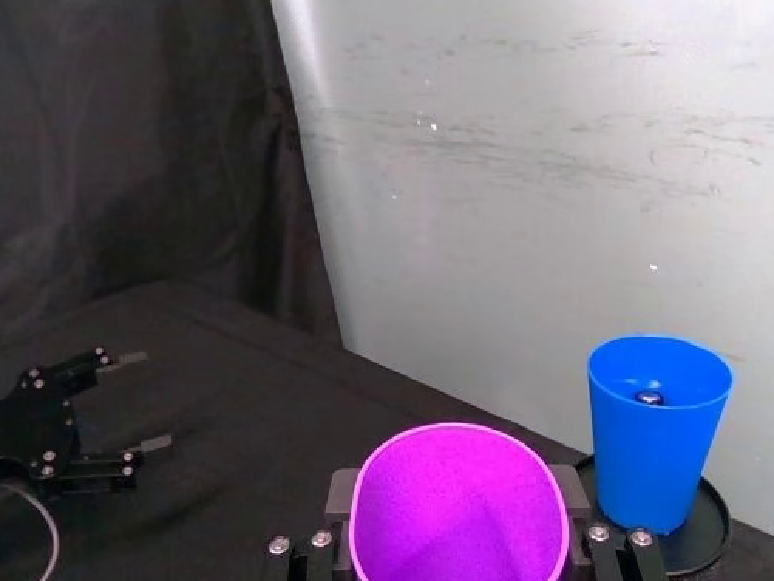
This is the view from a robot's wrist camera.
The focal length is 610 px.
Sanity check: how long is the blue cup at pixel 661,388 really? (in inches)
That's around 3.7 inches.
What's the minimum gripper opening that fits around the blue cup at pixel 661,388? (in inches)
Somewhere near 2.0 inches.
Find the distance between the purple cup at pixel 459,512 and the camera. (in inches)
I'd say 6.6 inches.
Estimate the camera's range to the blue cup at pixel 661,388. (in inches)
Approximately 12.0 inches.
